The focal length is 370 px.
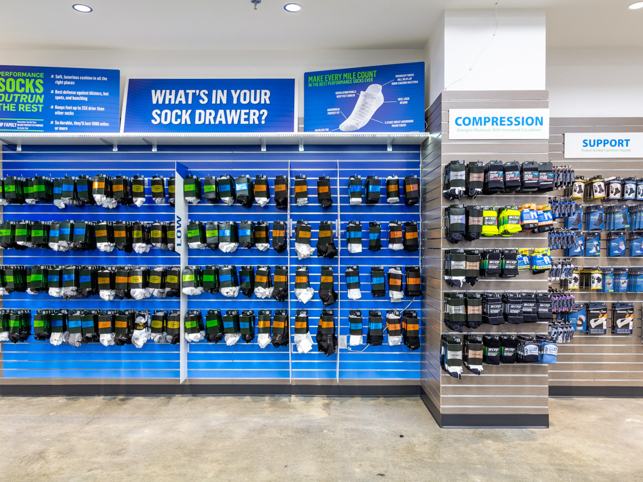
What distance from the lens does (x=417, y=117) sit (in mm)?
3789

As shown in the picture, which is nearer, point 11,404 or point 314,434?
point 314,434

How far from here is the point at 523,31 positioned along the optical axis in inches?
132

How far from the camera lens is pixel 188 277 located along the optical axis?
12.5 feet

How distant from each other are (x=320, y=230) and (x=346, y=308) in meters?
0.92

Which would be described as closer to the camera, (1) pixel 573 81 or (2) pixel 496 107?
(2) pixel 496 107

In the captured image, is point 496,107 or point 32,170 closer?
point 496,107

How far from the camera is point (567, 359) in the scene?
4087 mm

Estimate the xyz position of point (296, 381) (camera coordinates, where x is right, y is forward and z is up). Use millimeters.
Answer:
(-272, 4066, -1547)

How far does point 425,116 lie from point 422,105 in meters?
0.15

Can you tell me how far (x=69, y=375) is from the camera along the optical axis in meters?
4.10

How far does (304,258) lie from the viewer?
395 cm

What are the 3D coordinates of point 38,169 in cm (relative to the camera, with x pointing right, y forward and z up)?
(-316, 412, 80)

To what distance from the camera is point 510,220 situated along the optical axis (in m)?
3.13

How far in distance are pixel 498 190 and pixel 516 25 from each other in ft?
5.07

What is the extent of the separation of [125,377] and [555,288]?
4848mm

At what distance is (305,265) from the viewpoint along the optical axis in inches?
160

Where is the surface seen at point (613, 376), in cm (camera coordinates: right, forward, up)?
(322, 407, -150)

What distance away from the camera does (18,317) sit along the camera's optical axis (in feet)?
12.7

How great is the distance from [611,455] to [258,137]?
4.16m

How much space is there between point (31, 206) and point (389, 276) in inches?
157
